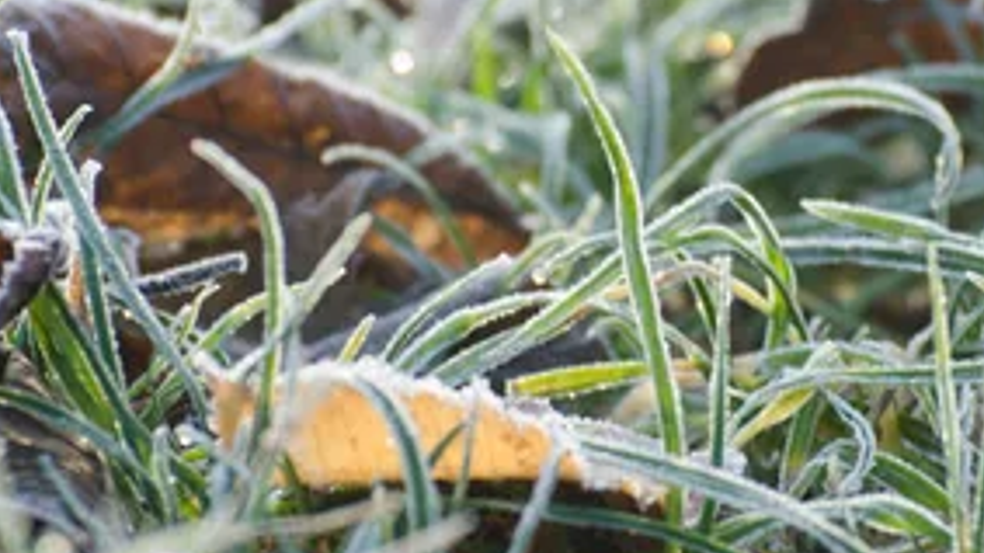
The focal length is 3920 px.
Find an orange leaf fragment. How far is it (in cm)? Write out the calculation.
Position in the image: (436, 415)
Edges: (213, 401), (648, 492)
Span in the image = √((648 - 213)² + (492 - 401)²) = 444 px
Physical span ≈ 4.0 cm
Distance = focal length × physical span / span in the image = 3920 × 4.0 / 444 = 35.3 cm
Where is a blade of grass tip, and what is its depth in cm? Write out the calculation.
Position in the image: (634, 259)
Edges: (551, 29), (676, 516)
Span in the image = √((676 - 551)² + (516 - 29)²) = 503 px
Physical span ≈ 4.6 cm
Distance = focal length × physical span / span in the image = 3920 × 4.6 / 503 = 35.8 cm
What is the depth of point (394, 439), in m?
0.345
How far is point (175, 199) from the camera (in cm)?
41.3
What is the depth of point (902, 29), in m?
0.453
